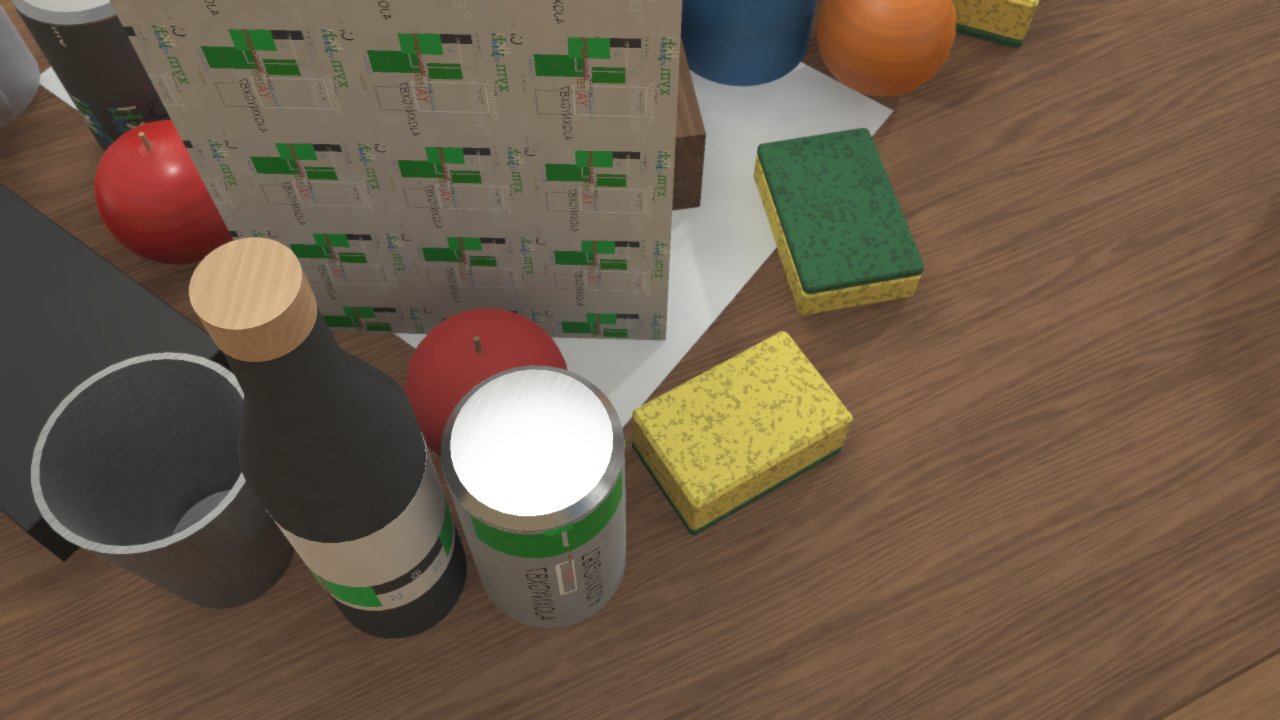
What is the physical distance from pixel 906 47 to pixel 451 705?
40.0 centimetres

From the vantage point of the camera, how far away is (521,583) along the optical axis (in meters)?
0.436

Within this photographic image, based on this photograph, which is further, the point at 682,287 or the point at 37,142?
the point at 37,142

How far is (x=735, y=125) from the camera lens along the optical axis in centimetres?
63.4

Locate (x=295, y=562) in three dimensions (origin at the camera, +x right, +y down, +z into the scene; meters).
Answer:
(-0.155, 0.091, 0.504)

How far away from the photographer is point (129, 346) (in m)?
0.517

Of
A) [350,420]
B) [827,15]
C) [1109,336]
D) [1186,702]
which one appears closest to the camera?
[350,420]

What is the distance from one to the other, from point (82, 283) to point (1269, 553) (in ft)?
1.857

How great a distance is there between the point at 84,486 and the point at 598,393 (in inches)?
8.28

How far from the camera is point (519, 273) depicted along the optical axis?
1.684 feet

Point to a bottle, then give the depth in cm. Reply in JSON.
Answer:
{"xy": [331, 446], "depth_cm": 35.0}

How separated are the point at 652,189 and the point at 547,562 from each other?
0.513 ft

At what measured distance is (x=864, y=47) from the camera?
1.957ft

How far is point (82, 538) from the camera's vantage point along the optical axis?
40.1 cm

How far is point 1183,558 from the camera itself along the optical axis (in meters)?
0.507

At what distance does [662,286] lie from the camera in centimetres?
51.9

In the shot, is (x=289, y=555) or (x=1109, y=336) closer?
(x=289, y=555)

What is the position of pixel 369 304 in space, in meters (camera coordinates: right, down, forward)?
(-0.130, -0.027, 0.540)
